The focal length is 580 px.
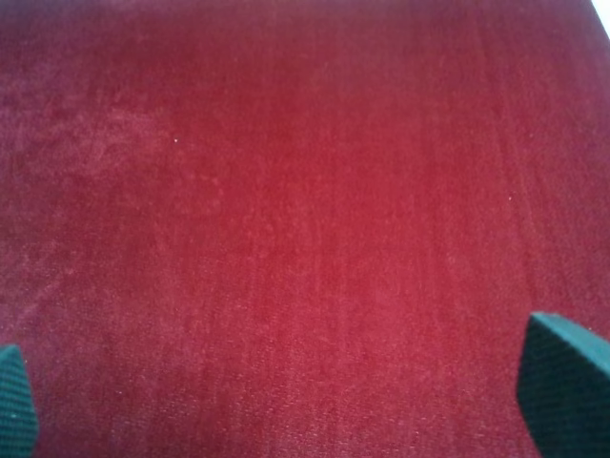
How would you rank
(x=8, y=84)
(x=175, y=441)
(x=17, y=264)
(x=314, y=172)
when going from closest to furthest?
(x=175, y=441) → (x=17, y=264) → (x=314, y=172) → (x=8, y=84)

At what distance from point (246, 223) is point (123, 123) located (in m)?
0.153

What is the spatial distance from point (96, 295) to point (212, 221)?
9.8cm

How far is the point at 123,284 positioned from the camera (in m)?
0.421

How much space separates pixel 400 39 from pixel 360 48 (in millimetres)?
41

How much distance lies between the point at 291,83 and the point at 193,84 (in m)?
0.088

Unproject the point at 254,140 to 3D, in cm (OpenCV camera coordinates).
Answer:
(-4.8, -8.5, 49.7)

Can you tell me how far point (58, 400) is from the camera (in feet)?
1.230

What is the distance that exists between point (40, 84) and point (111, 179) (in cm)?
13.8

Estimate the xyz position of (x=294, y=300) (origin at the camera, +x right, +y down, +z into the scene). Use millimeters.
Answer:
(-12, 42, 414)

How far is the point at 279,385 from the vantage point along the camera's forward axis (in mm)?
381

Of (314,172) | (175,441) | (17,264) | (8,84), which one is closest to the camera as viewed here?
(175,441)

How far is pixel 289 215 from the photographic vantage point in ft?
1.491

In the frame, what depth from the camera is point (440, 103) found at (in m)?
0.521

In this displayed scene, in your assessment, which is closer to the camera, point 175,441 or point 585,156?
point 175,441

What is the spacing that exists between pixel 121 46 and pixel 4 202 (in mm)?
196

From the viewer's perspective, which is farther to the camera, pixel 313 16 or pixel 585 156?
pixel 313 16

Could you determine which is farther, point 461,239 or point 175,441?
point 461,239

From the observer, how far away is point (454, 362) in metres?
0.390

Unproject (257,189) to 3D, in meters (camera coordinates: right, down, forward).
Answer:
(-0.043, -0.042, 0.469)

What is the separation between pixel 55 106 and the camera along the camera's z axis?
51.8cm

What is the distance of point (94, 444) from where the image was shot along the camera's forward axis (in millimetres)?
360

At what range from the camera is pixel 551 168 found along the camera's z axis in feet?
1.580
